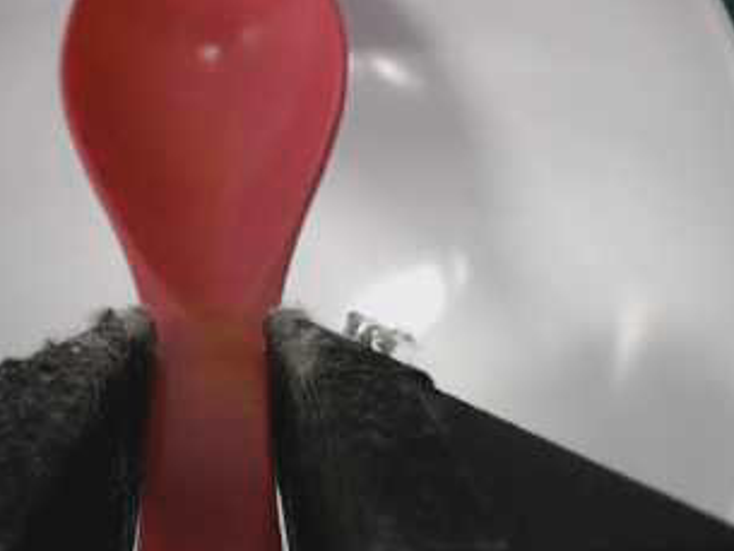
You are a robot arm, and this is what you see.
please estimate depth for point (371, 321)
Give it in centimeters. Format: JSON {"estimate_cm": 24.5}
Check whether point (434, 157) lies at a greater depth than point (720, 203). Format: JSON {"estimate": true}
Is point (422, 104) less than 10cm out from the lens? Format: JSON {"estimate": false}
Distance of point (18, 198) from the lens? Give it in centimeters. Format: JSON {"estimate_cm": 24.8}
